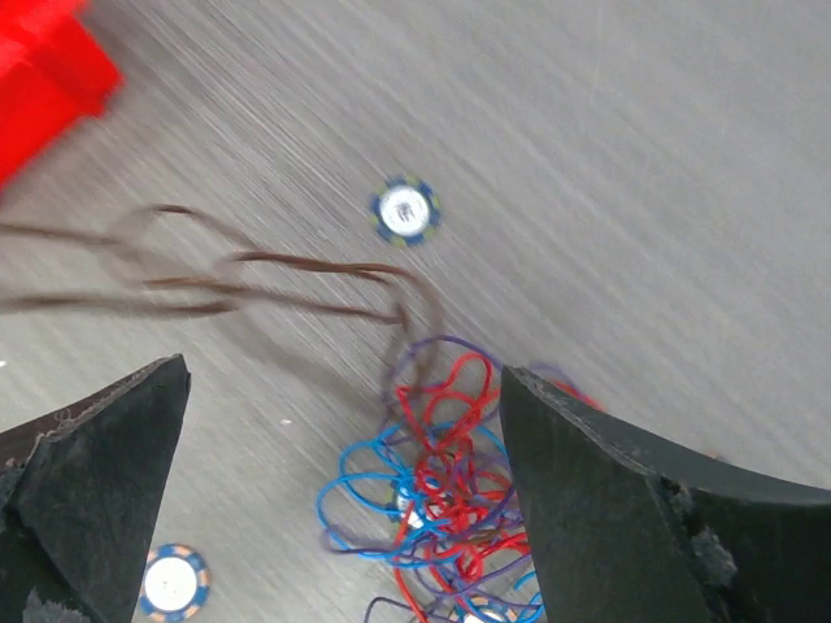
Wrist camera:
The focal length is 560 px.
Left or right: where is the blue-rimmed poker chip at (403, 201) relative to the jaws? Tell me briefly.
Right!
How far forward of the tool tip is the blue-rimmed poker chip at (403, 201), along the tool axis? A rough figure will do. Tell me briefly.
Roughly 0.17 metres.
